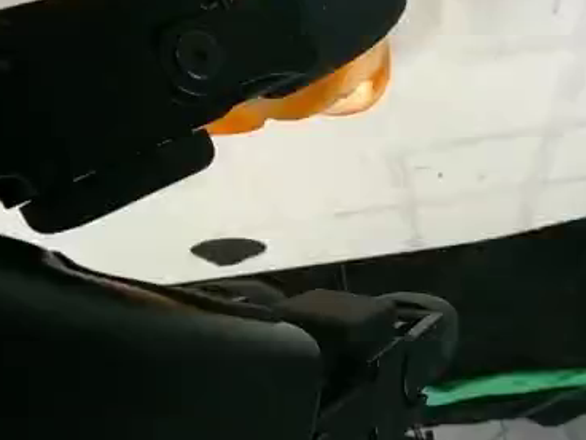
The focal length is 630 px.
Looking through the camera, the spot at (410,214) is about 0.45 metres away.
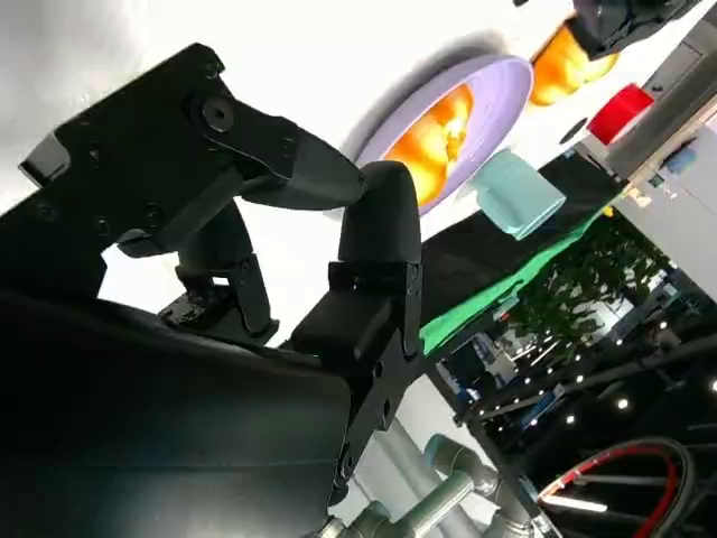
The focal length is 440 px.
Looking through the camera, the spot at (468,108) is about 0.31 metres away.
